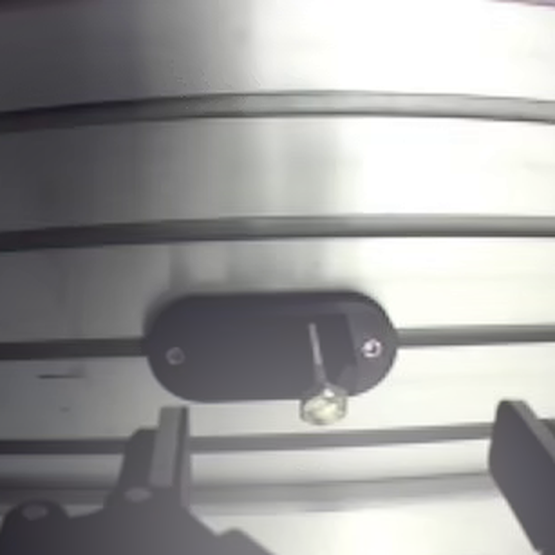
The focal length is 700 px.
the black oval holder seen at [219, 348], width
4.4 centimeters
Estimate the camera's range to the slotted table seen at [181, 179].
26.8 centimeters
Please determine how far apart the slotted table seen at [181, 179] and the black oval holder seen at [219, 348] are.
6.9 centimeters
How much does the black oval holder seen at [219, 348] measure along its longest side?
10.5 centimeters
